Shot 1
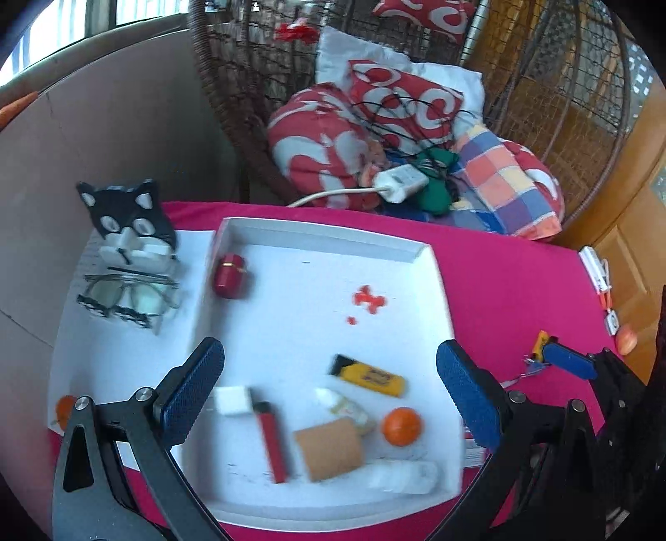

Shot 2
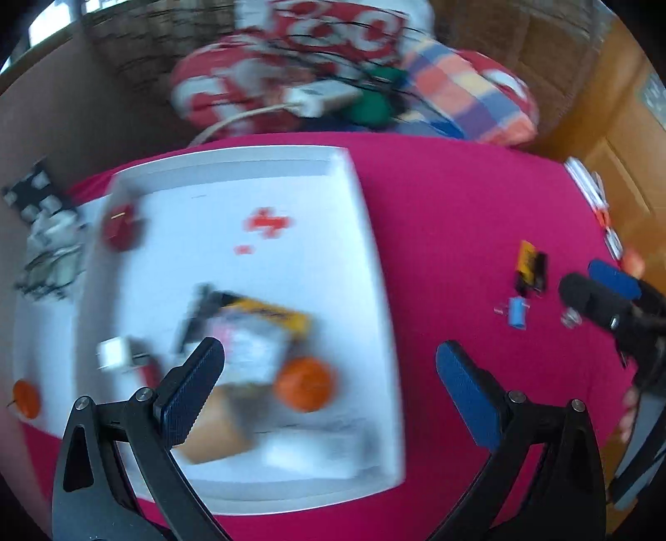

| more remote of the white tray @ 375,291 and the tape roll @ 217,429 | white tray |
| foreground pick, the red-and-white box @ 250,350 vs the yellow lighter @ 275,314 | red-and-white box |
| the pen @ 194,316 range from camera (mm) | 188 |
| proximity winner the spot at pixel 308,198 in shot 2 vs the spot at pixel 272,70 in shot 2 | spot at pixel 308,198 in shot 2 |
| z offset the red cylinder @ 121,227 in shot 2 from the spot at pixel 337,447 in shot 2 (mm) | 48 |
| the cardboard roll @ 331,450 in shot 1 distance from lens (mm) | 165 |
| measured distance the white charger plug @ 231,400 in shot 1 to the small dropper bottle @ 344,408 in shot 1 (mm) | 101 |
